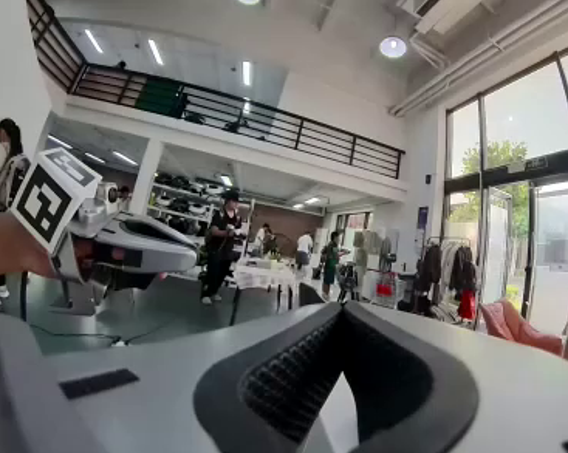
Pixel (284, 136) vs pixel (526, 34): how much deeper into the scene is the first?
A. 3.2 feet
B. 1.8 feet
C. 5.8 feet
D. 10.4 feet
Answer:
D.
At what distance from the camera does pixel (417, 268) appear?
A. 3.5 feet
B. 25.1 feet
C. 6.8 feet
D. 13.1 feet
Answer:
D.
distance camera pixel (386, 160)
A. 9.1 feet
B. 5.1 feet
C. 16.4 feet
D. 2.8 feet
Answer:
C.
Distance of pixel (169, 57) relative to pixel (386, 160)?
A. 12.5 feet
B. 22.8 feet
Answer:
B.
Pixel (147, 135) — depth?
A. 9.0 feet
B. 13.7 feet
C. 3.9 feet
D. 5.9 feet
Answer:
B.
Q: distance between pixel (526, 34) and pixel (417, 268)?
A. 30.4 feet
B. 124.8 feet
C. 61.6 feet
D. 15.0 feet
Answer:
D.
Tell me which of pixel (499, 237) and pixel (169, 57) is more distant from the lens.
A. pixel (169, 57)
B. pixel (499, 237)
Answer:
A.
